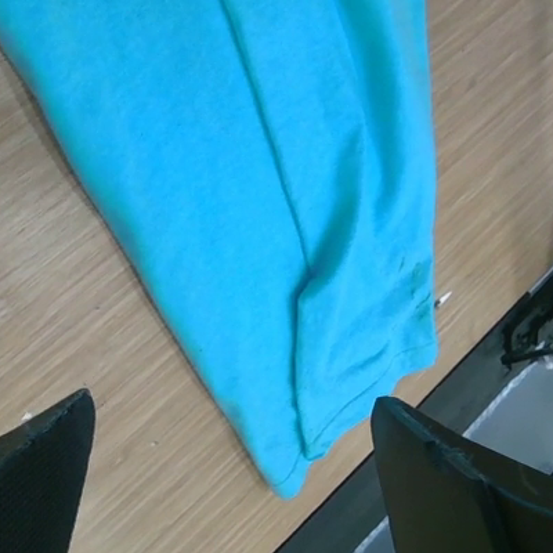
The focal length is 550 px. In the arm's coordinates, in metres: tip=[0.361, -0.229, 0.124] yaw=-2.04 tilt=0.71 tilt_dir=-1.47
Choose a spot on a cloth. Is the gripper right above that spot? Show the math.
Cloth: at (245, 138)
Spot straight below the gripper: (84, 272)
Error right in the image ≈ 0.079 m
Error up in the image ≈ 0.047 m
Image right, in the arm's axes = (cos(yaw), sin(yaw)) = (cos(-2.04), sin(-2.04)) = (-0.452, -0.892)
Image up, in the arm's axes = (-sin(yaw), cos(yaw)) = (0.892, -0.452)
Move = error right × image right + error up × image up = 0.079 × (-0.452, -0.892) + 0.047 × (0.892, -0.452) = (0.006, -0.092) m
Target = tip + move = (0.361, -0.229) + (0.006, -0.092) = (0.367, -0.321) m
Length of the move = √(0.006² + (-0.092)²) = 0.092 m
Lined up (within 0.02 m)? 0.092 ≥ 0.02, so no
